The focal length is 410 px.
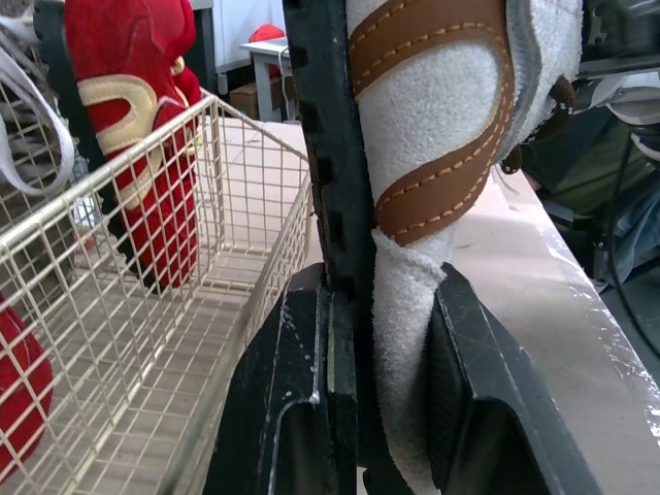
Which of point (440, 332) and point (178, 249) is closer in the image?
point (440, 332)

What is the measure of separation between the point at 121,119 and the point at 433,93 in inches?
7.45

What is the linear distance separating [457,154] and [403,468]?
0.180 feet

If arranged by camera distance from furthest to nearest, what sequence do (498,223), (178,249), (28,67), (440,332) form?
1. (498,223)
2. (178,249)
3. (28,67)
4. (440,332)

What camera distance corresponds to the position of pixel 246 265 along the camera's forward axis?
335mm

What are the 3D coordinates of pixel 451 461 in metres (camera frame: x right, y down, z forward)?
(0.018, 0.033, 0.060)

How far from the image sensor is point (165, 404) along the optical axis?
0.221 m

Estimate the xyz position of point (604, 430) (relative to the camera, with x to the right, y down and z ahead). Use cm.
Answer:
(16.2, 11.3, 23.9)

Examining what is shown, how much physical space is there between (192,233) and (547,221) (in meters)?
0.381

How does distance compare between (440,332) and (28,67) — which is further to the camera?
(28,67)

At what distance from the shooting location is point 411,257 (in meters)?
0.065

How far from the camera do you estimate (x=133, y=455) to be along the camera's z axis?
196 mm

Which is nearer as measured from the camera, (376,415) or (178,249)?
(376,415)

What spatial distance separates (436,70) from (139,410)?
22.6 centimetres

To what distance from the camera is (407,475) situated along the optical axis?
0.071 m

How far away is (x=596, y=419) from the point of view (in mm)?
245

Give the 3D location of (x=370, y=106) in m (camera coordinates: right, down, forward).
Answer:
(0.006, -0.023, 0.067)

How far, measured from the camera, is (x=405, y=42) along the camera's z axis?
0.205 feet

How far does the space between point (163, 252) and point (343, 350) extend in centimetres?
21.7

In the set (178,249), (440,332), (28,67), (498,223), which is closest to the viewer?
(440,332)

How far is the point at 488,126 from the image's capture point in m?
0.065

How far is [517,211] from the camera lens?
18.26 inches

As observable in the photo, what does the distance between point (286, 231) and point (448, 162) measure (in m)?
0.168
